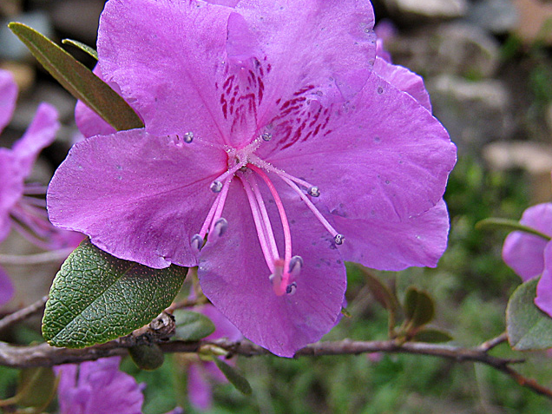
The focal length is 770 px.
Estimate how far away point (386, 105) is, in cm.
7.5
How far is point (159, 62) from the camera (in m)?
0.072
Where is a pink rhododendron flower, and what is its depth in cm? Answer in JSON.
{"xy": [256, 138], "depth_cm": 7.9}
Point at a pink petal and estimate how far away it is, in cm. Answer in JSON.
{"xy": [137, 195], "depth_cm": 7.2}
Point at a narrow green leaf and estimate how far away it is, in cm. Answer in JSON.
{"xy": [104, 298], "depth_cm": 7.1}
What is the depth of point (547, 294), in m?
0.092
